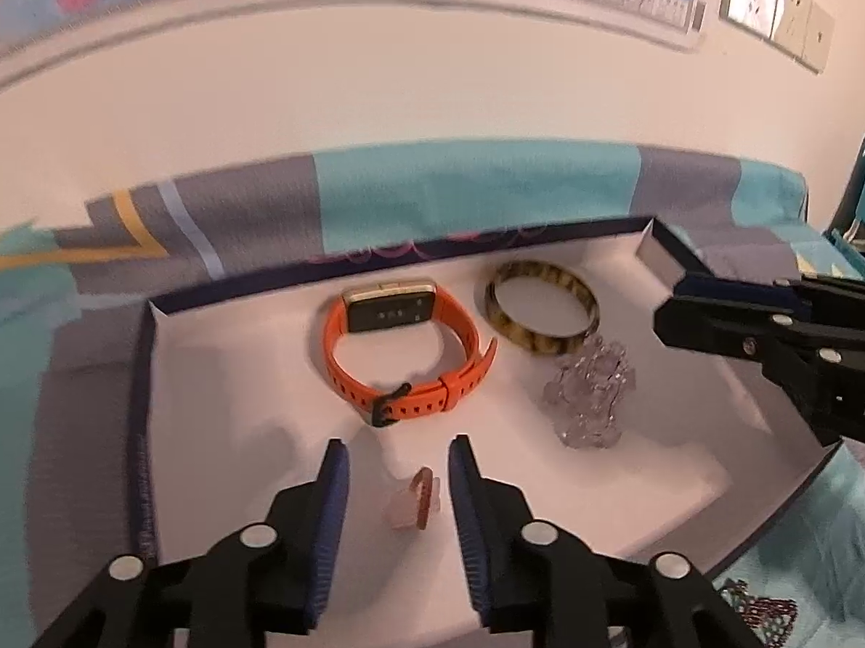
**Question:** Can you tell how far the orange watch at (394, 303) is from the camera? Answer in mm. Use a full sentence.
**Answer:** Measured from the camera, the orange watch at (394, 303) is 198 mm away.

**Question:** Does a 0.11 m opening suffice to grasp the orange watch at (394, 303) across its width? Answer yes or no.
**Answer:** yes

